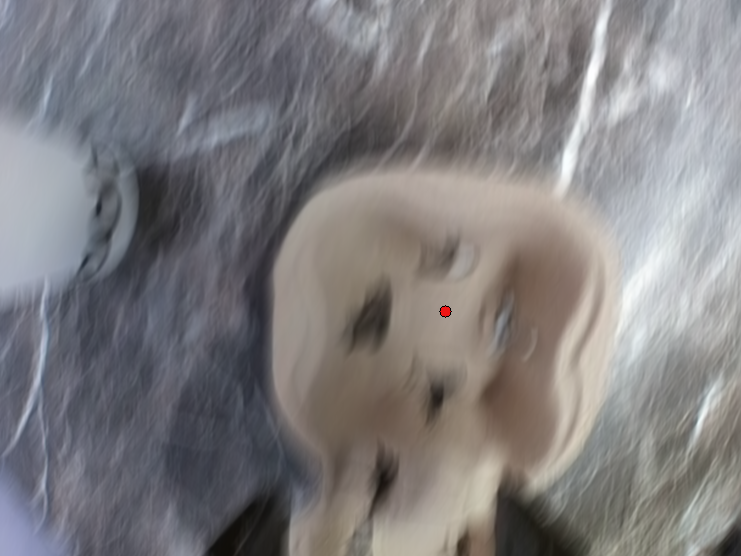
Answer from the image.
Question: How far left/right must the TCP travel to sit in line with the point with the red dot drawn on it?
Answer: Right by 2.3 centimeters.

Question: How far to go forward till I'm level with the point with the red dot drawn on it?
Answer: 8.1 centimeters.

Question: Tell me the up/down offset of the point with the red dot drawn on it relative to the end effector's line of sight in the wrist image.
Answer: Up by 1.3 centimeters.

